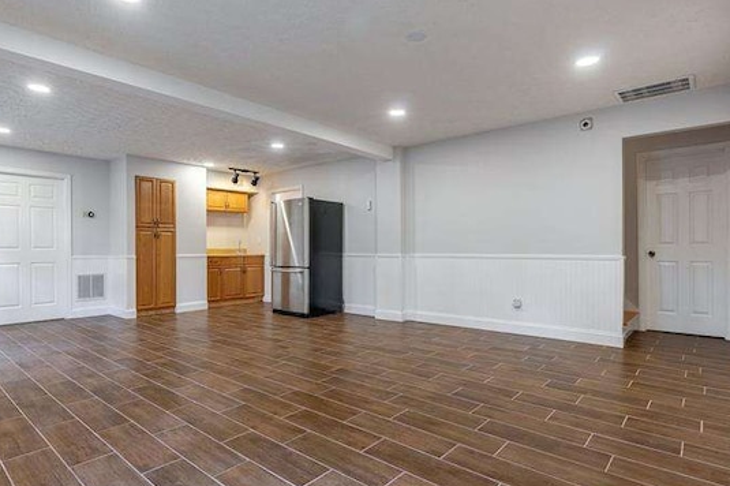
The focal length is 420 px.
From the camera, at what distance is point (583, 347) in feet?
14.5

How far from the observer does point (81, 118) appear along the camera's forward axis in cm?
429

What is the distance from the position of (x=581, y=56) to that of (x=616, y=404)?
251 centimetres

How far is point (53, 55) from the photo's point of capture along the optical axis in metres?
2.74

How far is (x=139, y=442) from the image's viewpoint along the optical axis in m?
2.16

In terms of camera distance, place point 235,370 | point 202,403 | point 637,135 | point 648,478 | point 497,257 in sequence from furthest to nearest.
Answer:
point 497,257 > point 637,135 > point 235,370 > point 202,403 > point 648,478

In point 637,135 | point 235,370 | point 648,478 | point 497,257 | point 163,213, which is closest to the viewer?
point 648,478

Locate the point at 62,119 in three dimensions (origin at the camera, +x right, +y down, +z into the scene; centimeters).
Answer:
(-328, -133, 432)

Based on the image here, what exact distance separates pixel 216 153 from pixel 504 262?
168 inches

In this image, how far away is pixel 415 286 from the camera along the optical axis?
6016mm

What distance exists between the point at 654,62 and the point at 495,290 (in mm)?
2791

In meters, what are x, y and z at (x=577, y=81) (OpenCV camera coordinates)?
(1.83, -1.40, 3.78)

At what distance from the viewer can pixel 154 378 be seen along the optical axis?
10.5 feet

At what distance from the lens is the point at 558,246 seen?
4.85m

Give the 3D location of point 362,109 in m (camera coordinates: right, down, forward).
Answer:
(-0.04, -1.39, 4.40)

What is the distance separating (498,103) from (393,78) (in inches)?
50.2

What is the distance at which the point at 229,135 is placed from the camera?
5.13m

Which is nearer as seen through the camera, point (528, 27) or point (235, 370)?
point (528, 27)

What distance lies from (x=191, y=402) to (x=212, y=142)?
3.70 metres

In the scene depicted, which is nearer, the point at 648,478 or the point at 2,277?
the point at 648,478

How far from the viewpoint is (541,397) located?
116 inches

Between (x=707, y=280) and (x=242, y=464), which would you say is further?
(x=707, y=280)

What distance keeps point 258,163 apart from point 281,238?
1.36 m
